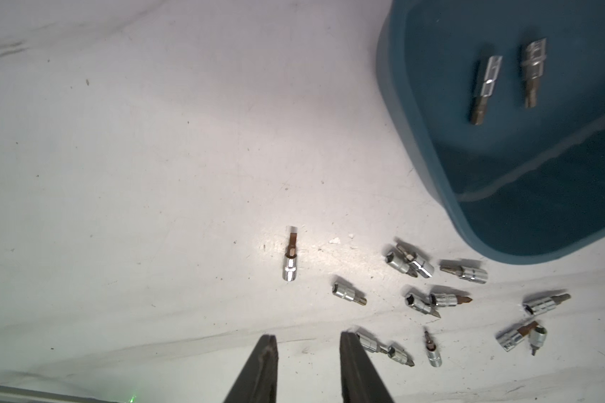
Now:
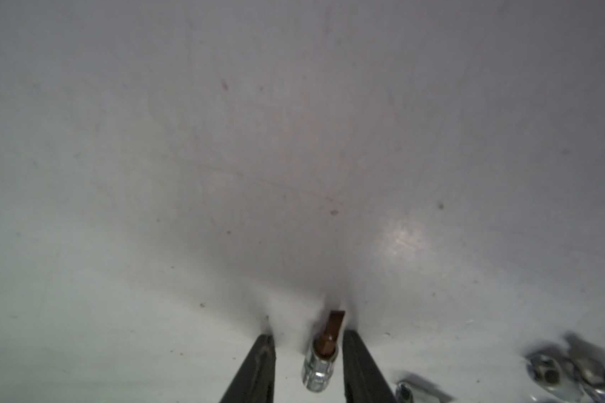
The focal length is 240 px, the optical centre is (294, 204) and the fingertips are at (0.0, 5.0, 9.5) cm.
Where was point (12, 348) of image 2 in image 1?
[128, 288]
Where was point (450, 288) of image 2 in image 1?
[338, 219]
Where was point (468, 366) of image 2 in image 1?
[362, 267]
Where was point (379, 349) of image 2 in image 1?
[318, 260]
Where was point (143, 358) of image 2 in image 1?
[200, 285]
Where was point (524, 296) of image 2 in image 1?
[368, 219]
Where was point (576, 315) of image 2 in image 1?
[393, 227]
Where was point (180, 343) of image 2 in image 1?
[221, 270]
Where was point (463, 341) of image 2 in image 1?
[354, 249]
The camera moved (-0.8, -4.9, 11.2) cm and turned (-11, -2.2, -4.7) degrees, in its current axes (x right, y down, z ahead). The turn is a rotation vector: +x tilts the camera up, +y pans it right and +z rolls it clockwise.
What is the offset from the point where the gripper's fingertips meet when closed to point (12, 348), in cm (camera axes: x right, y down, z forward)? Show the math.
In image 1: (128, 288)
Lens distortion: small
With the camera's turn undone = (128, 288) rotated by (11, 2.2, 4.7) degrees = (144, 225)
Disparity in x = 144 − 12 = 132 px
Pixels from centre = 144 − 294 = -150 px
Depth = (focal length × move right − pixels from centre × move ahead) ÷ disparity = (240 × (-0.8) − (-150) × 11.2) ÷ 132 = (-192 − (-1680)) ÷ 132 = 1488 ÷ 132 = 11.3 cm
Right of the camera ≈ -13.3 cm
Down from the camera ≈ 6.3 cm
Offset = (right, down, depth) − fingertips = (-13.3, 6.3, 11.3) − (0.0, 5.0, 9.5) = (-13.3, 1.3, 1.8) cm
Between the fingers? no
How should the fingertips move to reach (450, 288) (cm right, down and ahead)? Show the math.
In image 1: (338, 219)
Lens distortion: small
With the camera's turn undone = (338, 219) rotated by (11, 2.2, 4.7) degrees = (348, 177)
Disparity in y = 177 − 288 = -111 px
Pixels from centre = 177 − 204 = -27 px
Depth = (focal length × move down − pixels from centre × move ahead) ÷ disparity = (240 × (-4.9) − (-27) × 11.2) ÷ (-111) = (-1176 − (-302.4)) ÷ (-111) = -873.6 ÷ (-111) = 7.9 cm
Right of the camera ≈ 5.2 cm
Down from the camera ≈ 2.6 cm
Offset = (right, down, depth) − fingertips = (5.2, 2.6, 7.9) − (0.0, 5.0, 9.5) = (5.2, -2.4, -1.6) cm
Between the fingers? no
